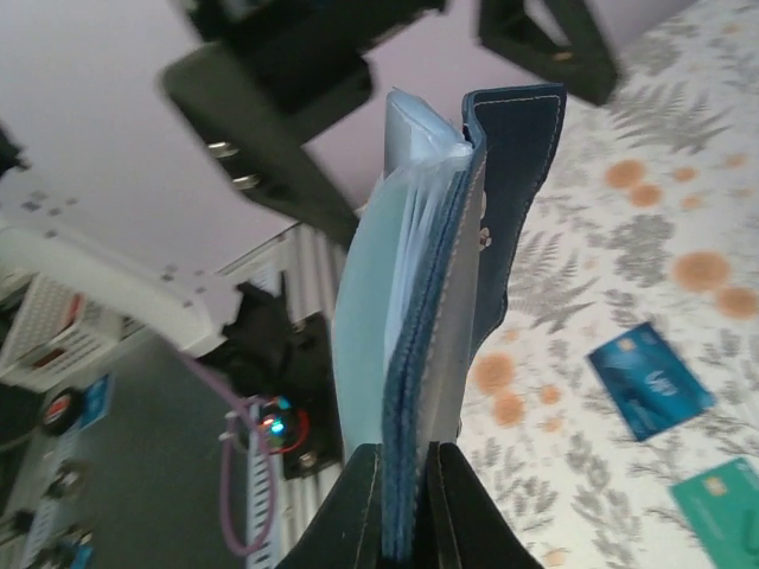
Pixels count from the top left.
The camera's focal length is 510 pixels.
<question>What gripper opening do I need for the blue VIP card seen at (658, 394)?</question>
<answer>Approximately 2.3 in.</answer>
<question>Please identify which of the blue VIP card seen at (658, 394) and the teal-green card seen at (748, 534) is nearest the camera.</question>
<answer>Should be the teal-green card.</answer>
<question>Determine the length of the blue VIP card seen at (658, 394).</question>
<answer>around 3.3 in</answer>
